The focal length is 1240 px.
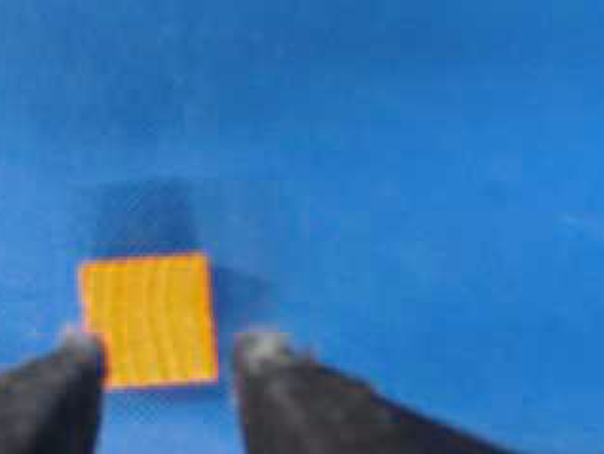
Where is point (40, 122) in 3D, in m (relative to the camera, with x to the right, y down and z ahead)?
(-0.056, -0.022, 0.262)

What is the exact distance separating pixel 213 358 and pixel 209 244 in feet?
0.112

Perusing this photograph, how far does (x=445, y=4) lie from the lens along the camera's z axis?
10.72 inches

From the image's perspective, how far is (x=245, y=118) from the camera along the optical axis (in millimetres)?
266

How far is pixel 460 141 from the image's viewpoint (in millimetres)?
270

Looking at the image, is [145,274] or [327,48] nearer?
[145,274]

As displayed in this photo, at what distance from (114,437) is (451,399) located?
72 mm

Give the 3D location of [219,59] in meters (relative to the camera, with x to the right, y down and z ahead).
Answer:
(-0.018, -0.036, 0.266)

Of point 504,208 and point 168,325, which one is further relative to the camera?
point 504,208

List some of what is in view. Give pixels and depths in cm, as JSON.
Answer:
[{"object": "blue cloth", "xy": [492, 170], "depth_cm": 27.1}, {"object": "block", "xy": [147, 320], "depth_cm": 23.5}]

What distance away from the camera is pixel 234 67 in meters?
0.267

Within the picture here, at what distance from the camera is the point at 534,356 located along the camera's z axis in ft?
0.884

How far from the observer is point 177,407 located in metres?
0.261

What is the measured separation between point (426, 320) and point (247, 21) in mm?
74

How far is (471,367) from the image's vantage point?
0.268 metres

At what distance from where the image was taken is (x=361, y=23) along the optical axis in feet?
0.886

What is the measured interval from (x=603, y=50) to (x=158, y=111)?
0.096m
